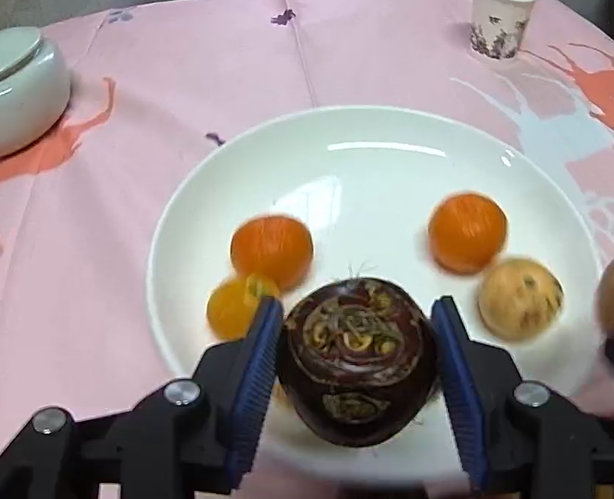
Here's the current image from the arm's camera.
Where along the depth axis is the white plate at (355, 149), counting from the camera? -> 317 millimeters, roughly.
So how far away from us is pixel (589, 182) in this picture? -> About 311 millimeters.
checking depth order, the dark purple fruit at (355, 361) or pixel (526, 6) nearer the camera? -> It looks like the dark purple fruit at (355, 361) is nearer.
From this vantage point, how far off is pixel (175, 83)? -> I'd say 399 millimeters.
